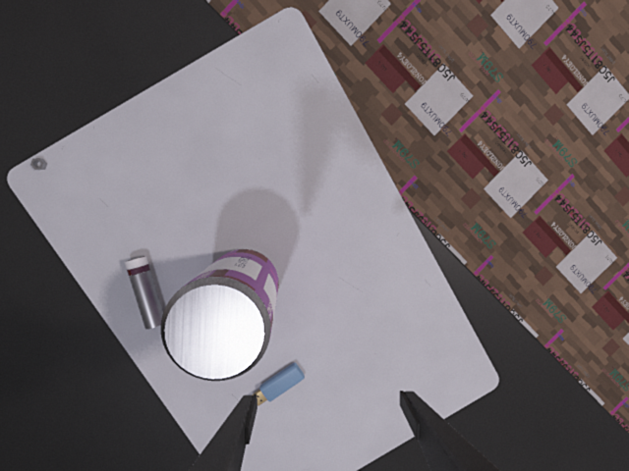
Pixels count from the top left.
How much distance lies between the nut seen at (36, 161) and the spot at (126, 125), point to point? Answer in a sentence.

It comes to 3.3 inches.

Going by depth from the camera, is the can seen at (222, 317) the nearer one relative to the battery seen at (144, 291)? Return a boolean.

True

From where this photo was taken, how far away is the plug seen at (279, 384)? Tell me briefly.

Roughly 12.5 inches from the viewpoint.

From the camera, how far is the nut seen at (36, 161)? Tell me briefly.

About 11.4 inches from the camera.

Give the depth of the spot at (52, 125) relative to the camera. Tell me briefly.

11.5 inches or so.

